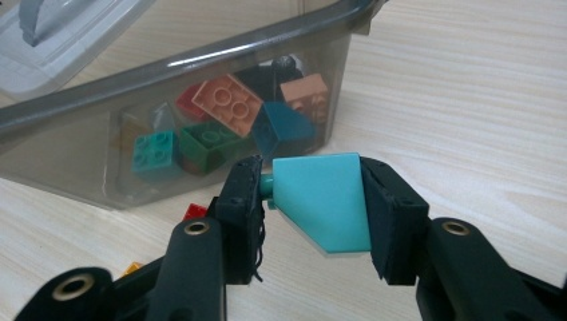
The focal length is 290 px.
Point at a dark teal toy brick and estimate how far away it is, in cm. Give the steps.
Position in the image: (157, 146)
Edge pixels: (133, 159), (178, 153)
Apparent size = √((178 - 133)² + (159 - 153)²) = 45 px
Actual size ≈ 2.4 cm
Depth = focal length · actual size / apparent size = 290 · 2.4 / 45 = 15.5 cm
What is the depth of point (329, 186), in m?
0.10
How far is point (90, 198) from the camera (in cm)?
19.1
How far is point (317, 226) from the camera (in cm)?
9.2
